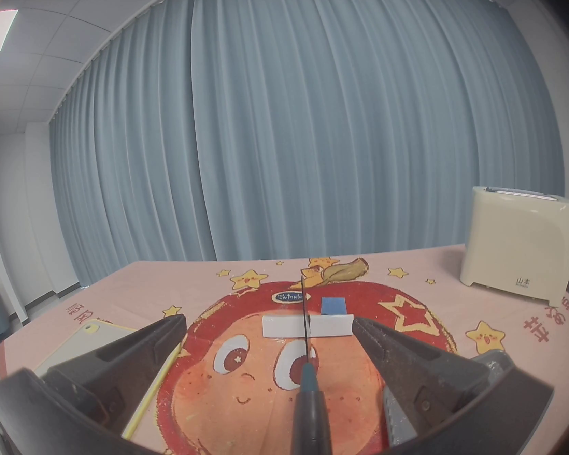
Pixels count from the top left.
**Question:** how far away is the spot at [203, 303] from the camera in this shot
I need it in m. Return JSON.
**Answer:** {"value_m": 0.29}

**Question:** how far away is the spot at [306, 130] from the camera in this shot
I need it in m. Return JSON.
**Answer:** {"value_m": 0.81}

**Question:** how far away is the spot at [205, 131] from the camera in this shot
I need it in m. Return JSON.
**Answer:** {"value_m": 0.85}

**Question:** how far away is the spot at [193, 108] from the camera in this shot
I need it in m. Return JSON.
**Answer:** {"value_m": 0.81}

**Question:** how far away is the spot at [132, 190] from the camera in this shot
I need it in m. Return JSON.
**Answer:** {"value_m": 1.03}

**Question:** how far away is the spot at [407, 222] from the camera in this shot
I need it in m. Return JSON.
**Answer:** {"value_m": 0.85}

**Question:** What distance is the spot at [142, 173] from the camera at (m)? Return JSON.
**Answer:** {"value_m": 1.04}

